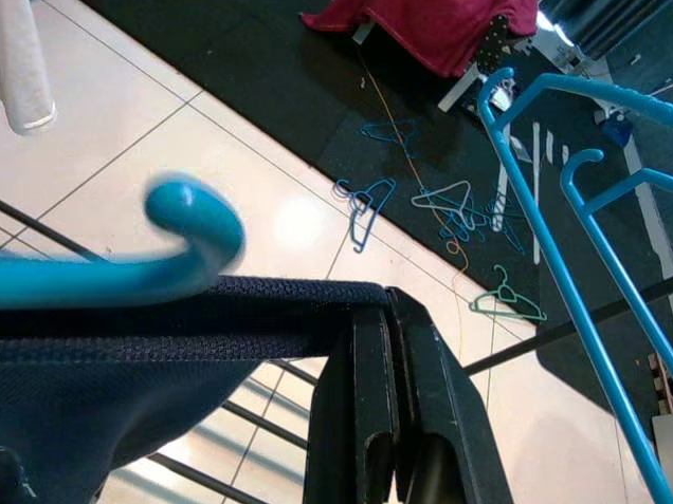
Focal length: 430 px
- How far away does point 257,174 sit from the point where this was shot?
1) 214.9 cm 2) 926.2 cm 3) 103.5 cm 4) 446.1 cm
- 3
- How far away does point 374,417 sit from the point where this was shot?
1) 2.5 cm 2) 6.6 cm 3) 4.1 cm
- 2
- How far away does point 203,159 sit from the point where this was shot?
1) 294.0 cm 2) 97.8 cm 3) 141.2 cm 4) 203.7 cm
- 2
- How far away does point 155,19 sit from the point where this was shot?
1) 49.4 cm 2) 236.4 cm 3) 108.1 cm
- 3
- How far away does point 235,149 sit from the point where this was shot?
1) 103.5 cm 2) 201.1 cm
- 1
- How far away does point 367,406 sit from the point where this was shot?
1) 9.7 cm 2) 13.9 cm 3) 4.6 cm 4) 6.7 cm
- 4
